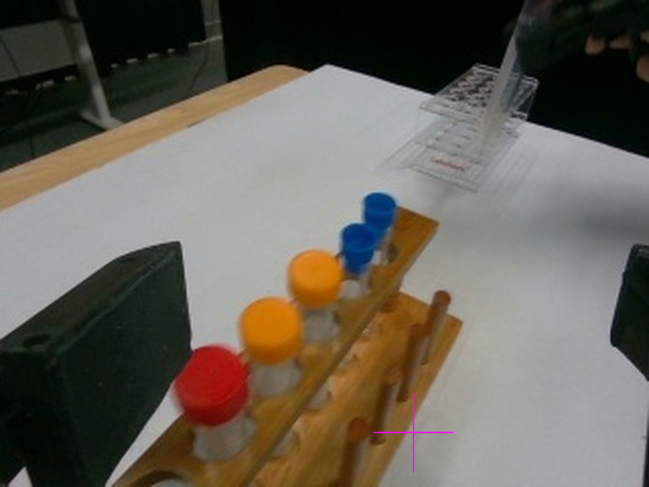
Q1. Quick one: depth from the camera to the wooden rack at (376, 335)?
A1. 0.281 m.

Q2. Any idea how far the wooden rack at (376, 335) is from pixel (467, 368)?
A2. 0.064 m.

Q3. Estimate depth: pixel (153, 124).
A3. 0.565 m.

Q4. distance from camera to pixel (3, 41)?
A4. 1.457 m.

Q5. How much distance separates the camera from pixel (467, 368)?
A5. 0.281 m.

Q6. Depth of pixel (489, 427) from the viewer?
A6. 0.251 m.

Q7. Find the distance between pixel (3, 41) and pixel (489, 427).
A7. 1.793 m.

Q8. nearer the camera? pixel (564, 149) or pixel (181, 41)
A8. Pixel (564, 149).

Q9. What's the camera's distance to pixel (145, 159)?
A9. 0.469 m.

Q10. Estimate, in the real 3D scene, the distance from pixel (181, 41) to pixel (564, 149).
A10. 2.450 m.

